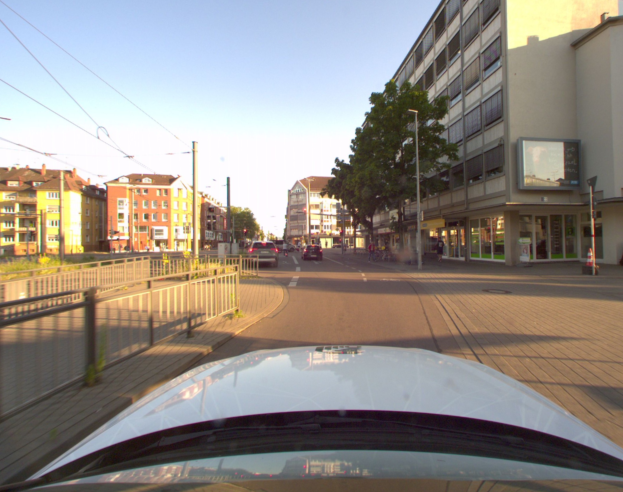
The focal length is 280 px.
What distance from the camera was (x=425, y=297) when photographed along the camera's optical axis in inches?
285

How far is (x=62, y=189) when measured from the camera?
70089 mm

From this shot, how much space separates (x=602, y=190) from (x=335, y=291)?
1642 centimetres

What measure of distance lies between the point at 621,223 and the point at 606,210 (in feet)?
2.93

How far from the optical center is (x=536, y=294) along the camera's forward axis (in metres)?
7.31

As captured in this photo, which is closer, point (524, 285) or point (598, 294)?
point (598, 294)

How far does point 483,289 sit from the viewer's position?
8.21m

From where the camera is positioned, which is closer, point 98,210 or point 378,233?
point 378,233

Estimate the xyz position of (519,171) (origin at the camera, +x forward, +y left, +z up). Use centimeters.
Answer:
(1421, -1126, 398)

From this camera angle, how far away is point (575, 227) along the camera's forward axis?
49.8 ft

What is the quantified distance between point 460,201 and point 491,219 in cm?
344

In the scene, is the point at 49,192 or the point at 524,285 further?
the point at 49,192

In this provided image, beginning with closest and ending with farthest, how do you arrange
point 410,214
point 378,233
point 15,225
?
1. point 410,214
2. point 378,233
3. point 15,225

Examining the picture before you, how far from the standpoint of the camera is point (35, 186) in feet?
240

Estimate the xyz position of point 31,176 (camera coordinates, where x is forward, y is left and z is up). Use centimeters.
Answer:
(7633, 6897, 1721)

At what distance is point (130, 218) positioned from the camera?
245 ft

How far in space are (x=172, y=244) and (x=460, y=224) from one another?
241 feet

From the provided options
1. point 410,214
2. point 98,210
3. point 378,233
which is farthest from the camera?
point 98,210

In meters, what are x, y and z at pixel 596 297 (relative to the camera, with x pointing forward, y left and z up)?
(6.90, -7.57, -1.36)

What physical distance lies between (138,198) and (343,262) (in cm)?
7072

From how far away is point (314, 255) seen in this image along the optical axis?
25044 millimetres

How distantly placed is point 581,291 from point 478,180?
1477 cm

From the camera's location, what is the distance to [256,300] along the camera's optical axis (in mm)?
7204
